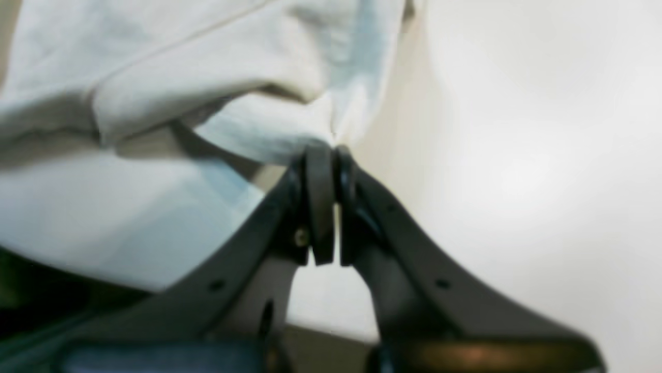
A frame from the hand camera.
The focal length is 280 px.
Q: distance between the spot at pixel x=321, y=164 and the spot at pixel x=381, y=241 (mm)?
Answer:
~35 mm
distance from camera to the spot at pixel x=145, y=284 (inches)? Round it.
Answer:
~6 in
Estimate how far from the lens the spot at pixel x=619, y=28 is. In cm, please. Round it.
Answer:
~17 cm
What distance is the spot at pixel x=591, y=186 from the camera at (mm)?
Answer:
~168 mm
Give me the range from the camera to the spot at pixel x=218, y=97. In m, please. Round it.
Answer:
~0.14 m
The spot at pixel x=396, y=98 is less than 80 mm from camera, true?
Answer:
No
